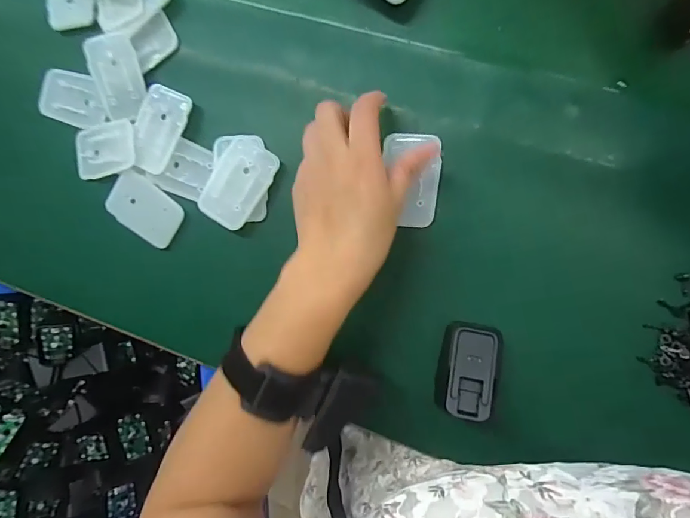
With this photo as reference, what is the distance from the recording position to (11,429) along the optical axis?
21.30 inches

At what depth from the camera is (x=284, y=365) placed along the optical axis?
0.272 meters

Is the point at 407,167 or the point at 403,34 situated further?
the point at 403,34

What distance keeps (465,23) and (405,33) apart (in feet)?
0.152

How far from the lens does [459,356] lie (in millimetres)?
317

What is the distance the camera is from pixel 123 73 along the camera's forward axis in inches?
14.40

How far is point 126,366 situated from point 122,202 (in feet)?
0.965

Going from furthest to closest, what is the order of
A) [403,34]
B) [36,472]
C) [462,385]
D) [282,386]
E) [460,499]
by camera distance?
[36,472] > [403,34] > [462,385] > [282,386] > [460,499]

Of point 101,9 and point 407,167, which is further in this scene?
point 101,9

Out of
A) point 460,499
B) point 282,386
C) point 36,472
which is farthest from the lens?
point 36,472

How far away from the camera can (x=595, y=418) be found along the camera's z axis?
329mm

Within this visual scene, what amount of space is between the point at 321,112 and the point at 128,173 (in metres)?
0.183

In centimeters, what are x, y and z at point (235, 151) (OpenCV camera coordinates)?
(-8.7, -8.6, 35.4)

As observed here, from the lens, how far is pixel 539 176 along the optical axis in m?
0.334

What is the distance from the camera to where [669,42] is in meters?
0.305

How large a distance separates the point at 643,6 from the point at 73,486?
0.779m

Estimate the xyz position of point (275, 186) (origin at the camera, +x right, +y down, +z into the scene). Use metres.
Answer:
(-0.057, -0.060, 0.365)

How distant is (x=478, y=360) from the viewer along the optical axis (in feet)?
1.029

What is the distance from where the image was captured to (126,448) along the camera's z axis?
0.561 meters

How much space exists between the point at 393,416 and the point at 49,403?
488 millimetres

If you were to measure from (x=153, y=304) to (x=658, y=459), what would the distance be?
74.8 centimetres

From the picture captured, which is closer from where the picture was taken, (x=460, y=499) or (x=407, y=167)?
(x=460, y=499)

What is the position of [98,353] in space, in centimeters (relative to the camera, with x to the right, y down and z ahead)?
(-30.5, 11.7, 55.4)
